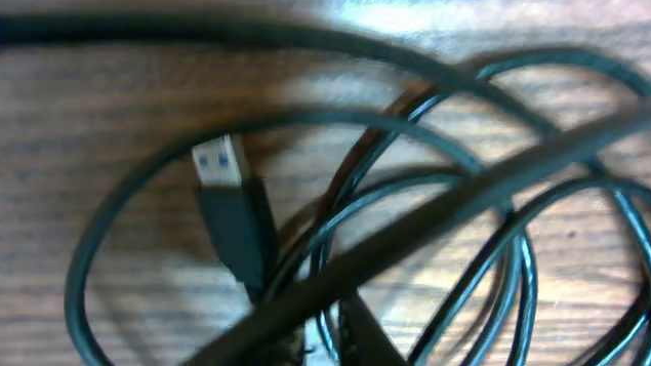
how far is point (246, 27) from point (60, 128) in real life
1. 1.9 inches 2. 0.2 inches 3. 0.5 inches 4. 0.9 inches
1
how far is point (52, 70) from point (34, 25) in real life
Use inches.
0.4 inches
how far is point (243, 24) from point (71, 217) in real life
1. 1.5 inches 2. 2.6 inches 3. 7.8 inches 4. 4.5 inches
2
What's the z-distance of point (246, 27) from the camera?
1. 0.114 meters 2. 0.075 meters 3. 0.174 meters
2
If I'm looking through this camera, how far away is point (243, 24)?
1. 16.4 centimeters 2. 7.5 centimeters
2
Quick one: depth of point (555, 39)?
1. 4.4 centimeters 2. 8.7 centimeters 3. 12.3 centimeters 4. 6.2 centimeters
2
